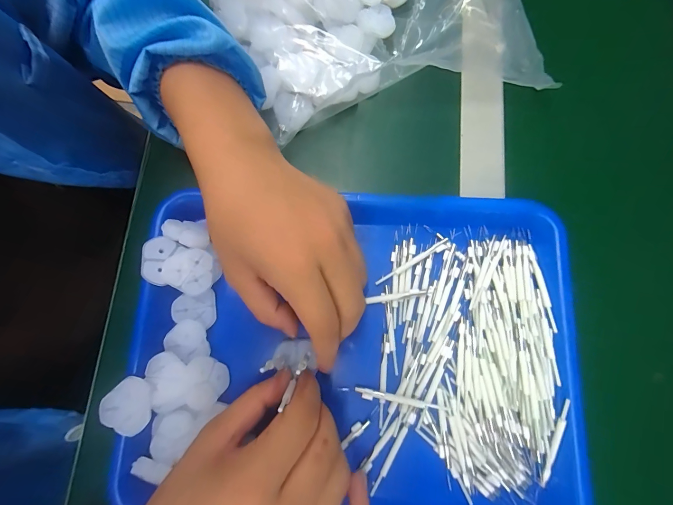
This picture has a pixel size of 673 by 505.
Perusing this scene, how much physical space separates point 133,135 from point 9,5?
13.2 cm

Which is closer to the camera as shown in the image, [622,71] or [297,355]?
[297,355]

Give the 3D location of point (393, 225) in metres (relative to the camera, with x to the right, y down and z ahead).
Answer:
(0.050, -0.023, 0.274)

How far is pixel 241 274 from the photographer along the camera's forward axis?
0.204m

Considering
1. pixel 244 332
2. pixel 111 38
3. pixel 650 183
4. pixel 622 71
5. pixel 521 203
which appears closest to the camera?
pixel 111 38

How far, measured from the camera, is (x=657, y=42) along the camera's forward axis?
2.221ft

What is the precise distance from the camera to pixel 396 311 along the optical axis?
0.850 feet

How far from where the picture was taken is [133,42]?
0.681 ft

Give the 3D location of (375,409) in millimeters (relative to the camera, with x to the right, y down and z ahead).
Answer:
(31, 123, 245)

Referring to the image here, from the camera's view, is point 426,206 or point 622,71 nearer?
point 426,206

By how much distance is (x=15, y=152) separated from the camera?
0.614 ft

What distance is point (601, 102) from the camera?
0.826m

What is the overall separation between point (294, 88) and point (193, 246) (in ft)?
0.552

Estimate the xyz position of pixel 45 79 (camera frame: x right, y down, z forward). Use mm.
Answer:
(-200, -119, 215)

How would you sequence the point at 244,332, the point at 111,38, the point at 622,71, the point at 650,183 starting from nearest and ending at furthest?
the point at 111,38, the point at 244,332, the point at 622,71, the point at 650,183

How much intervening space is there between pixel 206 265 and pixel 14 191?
0.195 metres

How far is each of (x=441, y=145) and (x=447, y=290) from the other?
14.7 cm

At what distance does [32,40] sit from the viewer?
0.661 feet

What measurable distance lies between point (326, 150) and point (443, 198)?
0.132 metres

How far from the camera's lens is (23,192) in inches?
11.16

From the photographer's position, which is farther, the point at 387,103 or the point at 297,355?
the point at 387,103

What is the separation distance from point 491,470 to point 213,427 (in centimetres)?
19.9

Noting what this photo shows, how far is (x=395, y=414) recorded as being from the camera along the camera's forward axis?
245 millimetres
